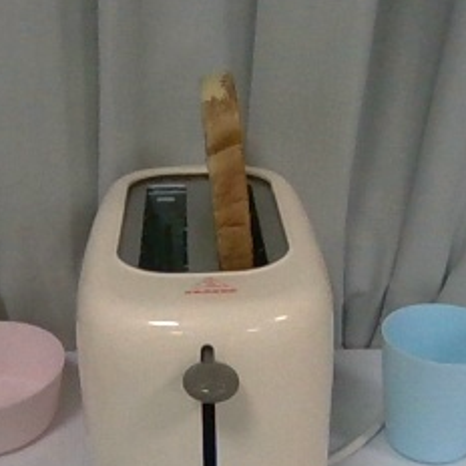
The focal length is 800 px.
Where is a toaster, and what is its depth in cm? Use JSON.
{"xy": [205, 362], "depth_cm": 35.9}
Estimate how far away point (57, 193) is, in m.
0.56
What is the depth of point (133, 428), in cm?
39.0
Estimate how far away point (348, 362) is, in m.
0.62
